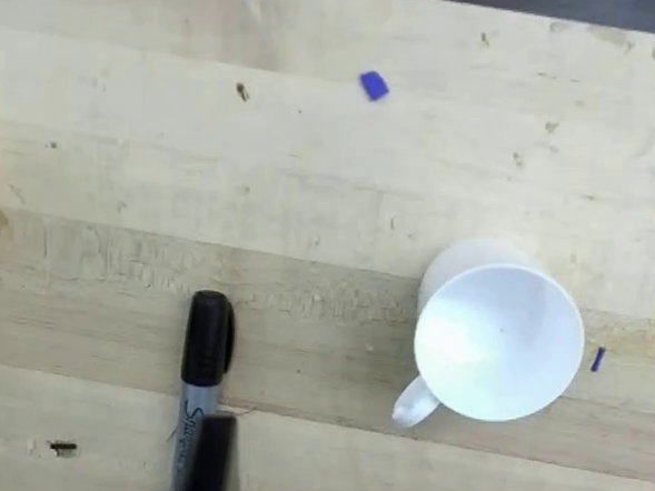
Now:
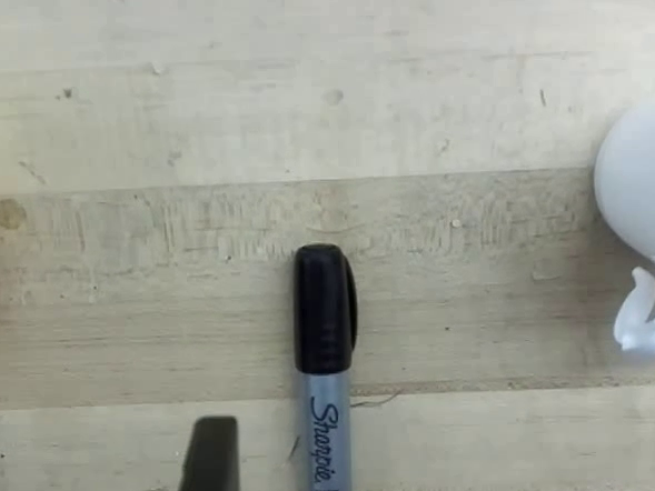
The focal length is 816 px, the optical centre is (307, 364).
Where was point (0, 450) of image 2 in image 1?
out of view
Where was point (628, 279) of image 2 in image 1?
hidden
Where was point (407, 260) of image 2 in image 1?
[277, 315]
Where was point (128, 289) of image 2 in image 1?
[72, 291]
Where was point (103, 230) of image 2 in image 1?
[62, 246]
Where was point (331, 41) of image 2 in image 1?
[247, 151]
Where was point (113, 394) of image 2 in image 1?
[48, 364]
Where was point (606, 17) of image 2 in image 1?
[445, 177]
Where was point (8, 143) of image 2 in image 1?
[4, 170]
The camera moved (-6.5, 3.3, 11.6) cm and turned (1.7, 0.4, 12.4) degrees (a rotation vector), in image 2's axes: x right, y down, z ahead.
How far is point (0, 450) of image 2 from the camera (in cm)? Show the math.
Match in image 1: out of view, so can't triangulate
Estimated depth ≈ 36.5 cm
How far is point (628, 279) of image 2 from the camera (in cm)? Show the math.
Match in image 1: hidden, so can't triangulate
Estimated depth ≈ 33.4 cm
